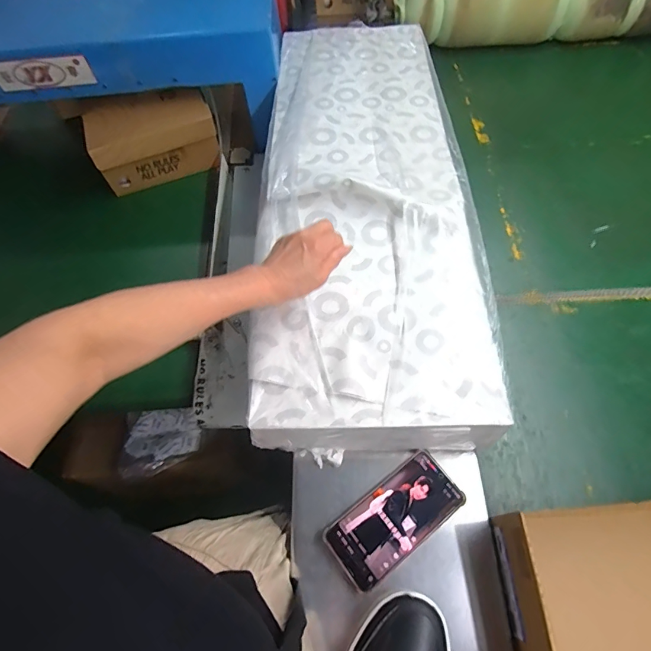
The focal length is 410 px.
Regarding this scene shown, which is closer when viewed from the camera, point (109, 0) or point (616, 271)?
point (616, 271)

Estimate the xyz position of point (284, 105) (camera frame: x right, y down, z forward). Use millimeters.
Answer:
(-77, -418, 785)

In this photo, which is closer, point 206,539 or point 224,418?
point 206,539

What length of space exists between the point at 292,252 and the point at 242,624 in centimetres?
33.2

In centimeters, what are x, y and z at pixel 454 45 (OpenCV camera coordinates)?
(31.9, -69.4, 102.5)

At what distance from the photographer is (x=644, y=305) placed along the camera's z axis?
0.654 metres

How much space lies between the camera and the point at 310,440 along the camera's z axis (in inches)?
20.08

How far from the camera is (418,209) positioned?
1.953 feet

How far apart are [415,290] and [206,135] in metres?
0.597

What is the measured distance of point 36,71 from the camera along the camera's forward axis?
2.574ft

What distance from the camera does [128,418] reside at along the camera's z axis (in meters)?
0.951

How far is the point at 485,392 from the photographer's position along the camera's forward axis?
1.598 feet

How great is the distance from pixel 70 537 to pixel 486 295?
49.7cm

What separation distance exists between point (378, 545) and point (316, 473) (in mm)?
111

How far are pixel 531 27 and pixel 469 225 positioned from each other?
2.503 feet

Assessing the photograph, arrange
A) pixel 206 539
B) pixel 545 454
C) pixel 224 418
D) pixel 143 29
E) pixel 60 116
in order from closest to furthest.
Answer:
pixel 206 539 < pixel 545 454 < pixel 224 418 < pixel 143 29 < pixel 60 116

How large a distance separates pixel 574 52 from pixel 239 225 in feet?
3.136

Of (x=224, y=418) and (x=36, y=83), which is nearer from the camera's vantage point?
(x=224, y=418)

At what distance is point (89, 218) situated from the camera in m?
1.039

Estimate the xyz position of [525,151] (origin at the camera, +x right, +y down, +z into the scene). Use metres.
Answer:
(0.414, -0.359, 0.854)

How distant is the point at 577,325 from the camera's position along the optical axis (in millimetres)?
647

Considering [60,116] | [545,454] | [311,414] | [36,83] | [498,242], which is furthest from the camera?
[60,116]

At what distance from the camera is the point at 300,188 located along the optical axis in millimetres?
623
